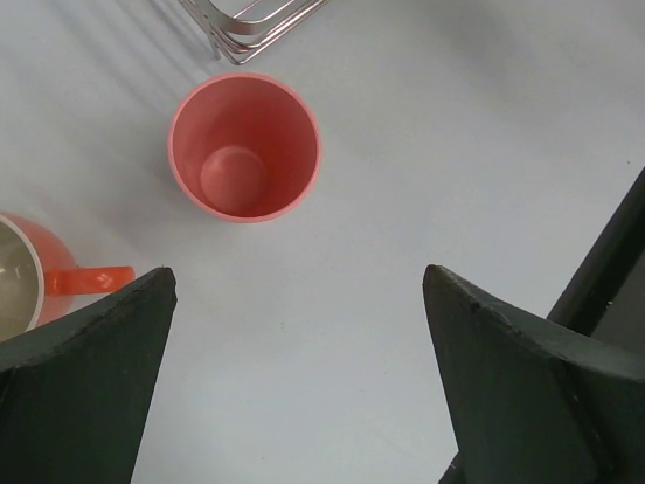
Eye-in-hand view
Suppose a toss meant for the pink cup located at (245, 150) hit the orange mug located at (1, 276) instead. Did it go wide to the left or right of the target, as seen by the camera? Left.
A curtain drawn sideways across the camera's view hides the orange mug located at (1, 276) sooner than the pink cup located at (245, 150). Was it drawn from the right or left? Left.
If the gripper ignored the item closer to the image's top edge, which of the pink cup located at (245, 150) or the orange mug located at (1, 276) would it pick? The orange mug.
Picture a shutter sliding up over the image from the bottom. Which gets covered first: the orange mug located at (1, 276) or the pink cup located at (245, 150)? The orange mug.
